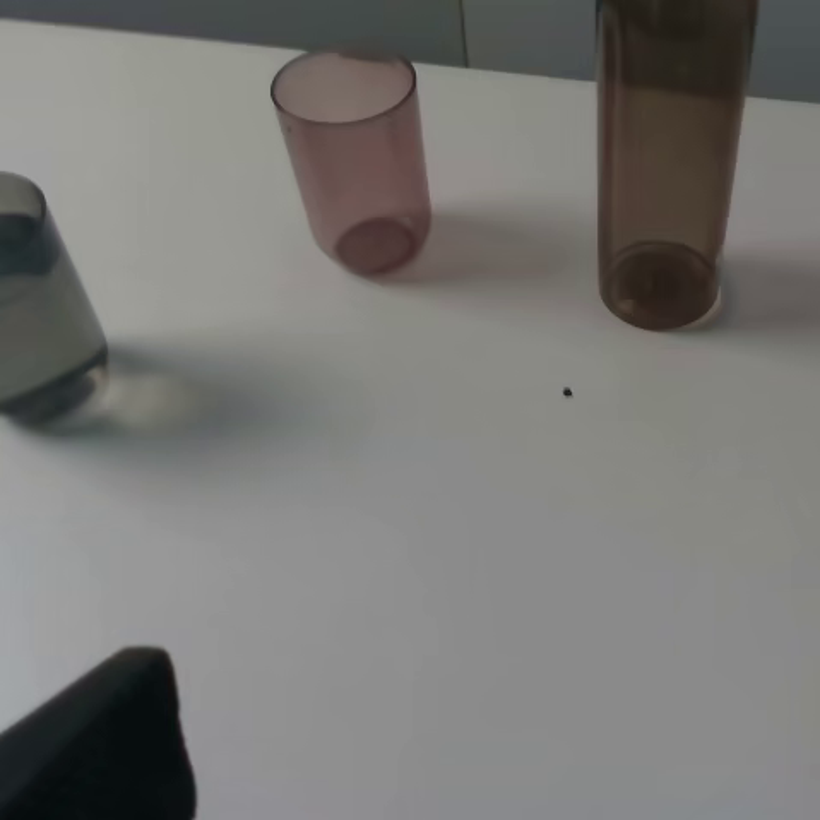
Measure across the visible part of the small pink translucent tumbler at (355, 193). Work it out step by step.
Physical size ≈ 10.5 cm
Edge pixels: (340, 53), (364, 276)
Apparent size = √((364 - 340)² + (276 - 53)²) = 224 px
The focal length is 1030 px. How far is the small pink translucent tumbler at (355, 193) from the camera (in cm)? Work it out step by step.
Depth = focal length · physical size / apparent size = 1030 · 10.5 / 224 = 48.3 cm
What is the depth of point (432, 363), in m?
0.479
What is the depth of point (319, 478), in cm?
43.8
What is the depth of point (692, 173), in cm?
41.8
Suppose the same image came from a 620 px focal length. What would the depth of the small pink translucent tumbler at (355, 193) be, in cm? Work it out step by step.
Depth = focal length · physical size / apparent size = 620 · 10.5 / 224 = 29.1 cm
